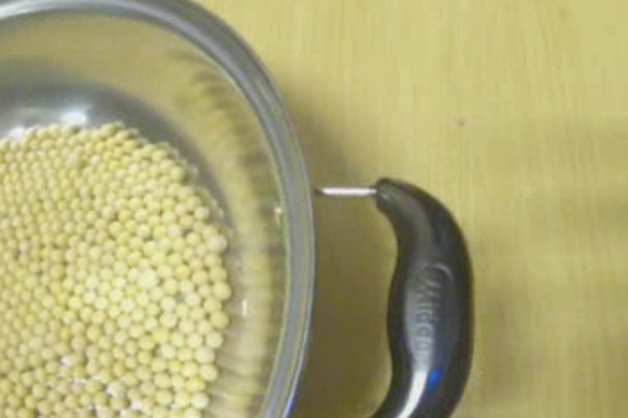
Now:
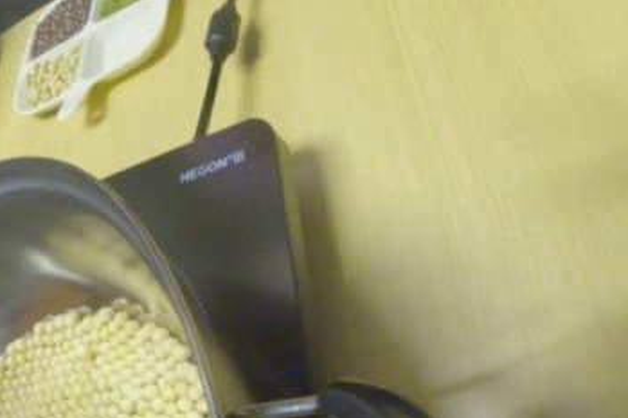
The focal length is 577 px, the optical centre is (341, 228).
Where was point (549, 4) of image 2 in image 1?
hidden
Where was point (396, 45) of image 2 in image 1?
out of view
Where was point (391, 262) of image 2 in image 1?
out of view
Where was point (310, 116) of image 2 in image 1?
out of view
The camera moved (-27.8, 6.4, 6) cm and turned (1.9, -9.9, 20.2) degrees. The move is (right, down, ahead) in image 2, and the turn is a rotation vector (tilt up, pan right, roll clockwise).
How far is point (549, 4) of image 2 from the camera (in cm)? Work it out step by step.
Same point in image 1: hidden, so can't triangulate
Estimated depth ≈ 28.1 cm
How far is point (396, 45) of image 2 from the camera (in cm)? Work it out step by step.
Same point in image 1: out of view, so can't triangulate
Estimated depth ≈ 30.5 cm
